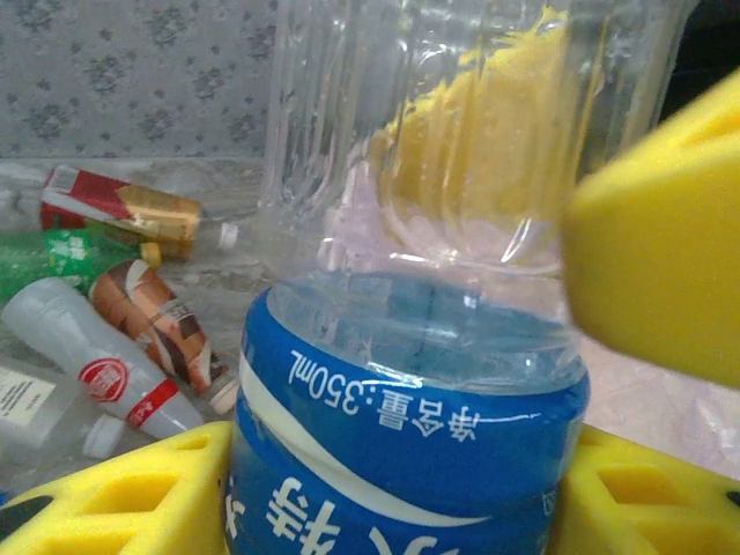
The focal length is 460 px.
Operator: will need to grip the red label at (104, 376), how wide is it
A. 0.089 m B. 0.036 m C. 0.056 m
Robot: B
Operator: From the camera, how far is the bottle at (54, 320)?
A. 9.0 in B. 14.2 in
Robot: B
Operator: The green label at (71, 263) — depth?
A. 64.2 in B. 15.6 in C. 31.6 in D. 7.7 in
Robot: B
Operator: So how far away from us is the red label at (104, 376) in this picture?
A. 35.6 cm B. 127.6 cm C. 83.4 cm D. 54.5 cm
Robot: A
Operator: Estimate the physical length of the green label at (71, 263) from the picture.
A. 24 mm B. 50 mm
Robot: B
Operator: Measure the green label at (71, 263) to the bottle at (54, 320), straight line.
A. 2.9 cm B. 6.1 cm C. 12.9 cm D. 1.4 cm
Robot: B
